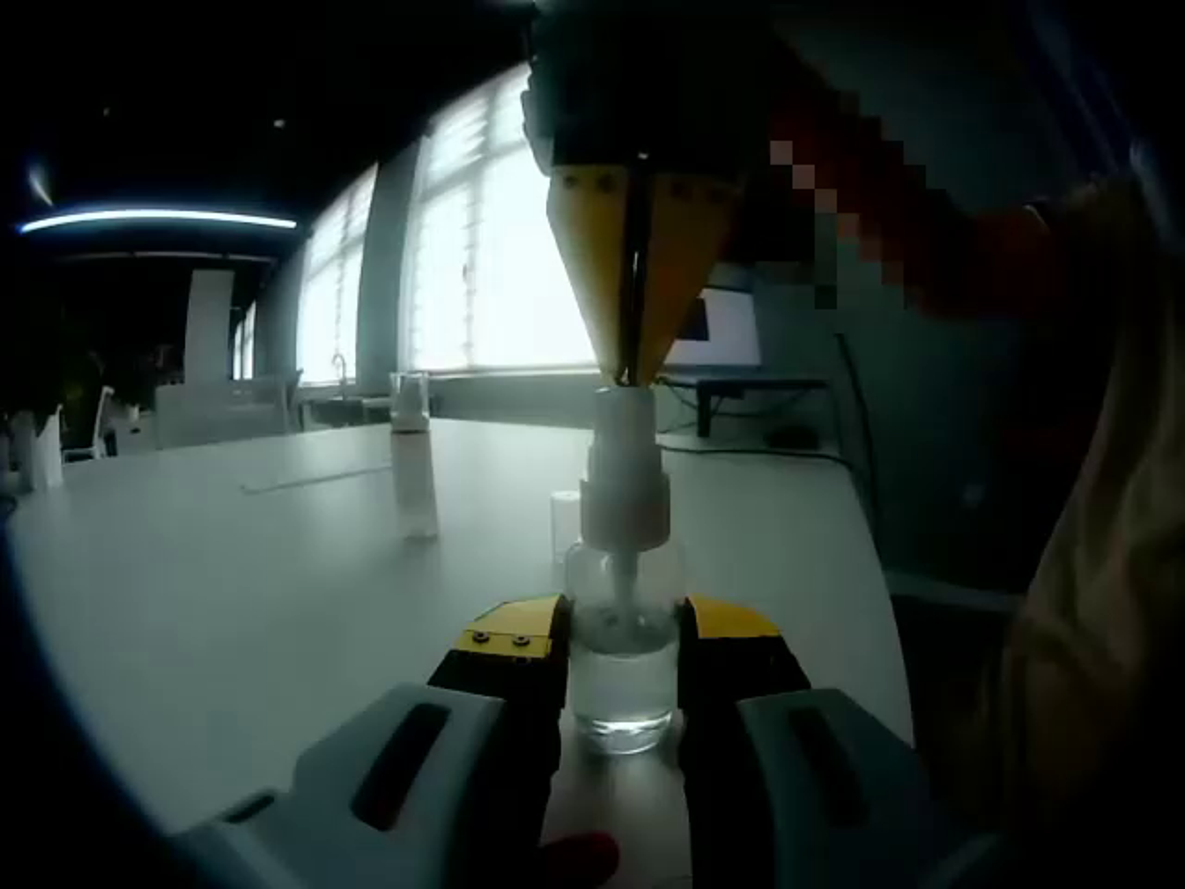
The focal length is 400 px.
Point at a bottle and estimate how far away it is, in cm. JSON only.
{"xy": [623, 573], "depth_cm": 8.9}
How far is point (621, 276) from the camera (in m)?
0.093
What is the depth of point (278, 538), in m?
0.228
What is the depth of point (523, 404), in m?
1.709
